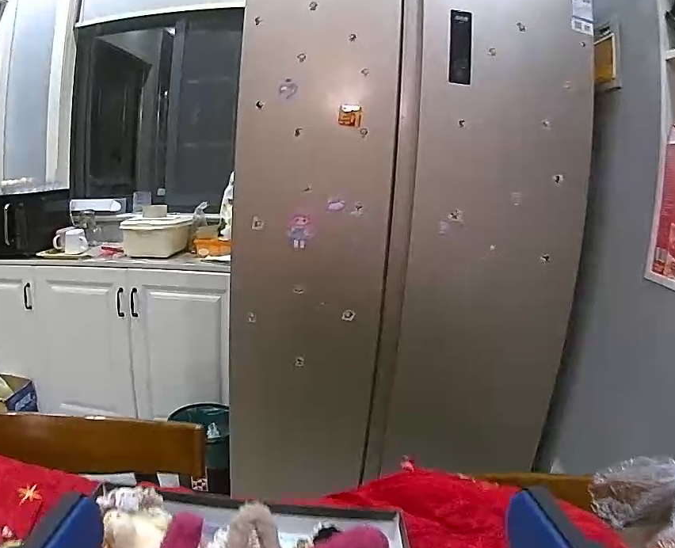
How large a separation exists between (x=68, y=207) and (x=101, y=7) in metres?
0.992

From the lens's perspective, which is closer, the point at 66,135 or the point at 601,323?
the point at 601,323

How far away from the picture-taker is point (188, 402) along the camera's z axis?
68.95 inches

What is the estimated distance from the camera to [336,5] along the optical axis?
1082mm

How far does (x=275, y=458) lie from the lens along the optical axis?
52.15 inches

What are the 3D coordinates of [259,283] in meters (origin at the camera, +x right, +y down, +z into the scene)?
(-0.197, 0.022, 1.226)

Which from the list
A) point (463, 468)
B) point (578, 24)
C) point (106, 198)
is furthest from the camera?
point (106, 198)

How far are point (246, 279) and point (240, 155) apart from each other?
31.6 centimetres

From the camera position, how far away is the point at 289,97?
1.132 metres

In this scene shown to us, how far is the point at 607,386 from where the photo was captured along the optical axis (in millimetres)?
1052

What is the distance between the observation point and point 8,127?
6.321 feet

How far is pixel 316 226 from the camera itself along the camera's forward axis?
3.905 feet

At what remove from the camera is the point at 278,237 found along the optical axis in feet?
3.937

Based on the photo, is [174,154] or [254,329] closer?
[254,329]

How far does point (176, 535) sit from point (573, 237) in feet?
3.813

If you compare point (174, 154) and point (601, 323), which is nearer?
point (601, 323)

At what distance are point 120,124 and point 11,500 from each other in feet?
6.633

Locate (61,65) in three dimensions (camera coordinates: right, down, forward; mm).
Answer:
(-1248, -1032, 1867)

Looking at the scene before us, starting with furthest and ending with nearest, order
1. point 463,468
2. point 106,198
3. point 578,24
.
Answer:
1. point 106,198
2. point 463,468
3. point 578,24

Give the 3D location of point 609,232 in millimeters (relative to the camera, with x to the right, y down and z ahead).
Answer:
(697, -129, 1113)

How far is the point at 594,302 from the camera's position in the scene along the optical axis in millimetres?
1165

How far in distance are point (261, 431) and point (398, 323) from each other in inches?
19.29

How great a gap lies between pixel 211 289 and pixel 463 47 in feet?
3.692
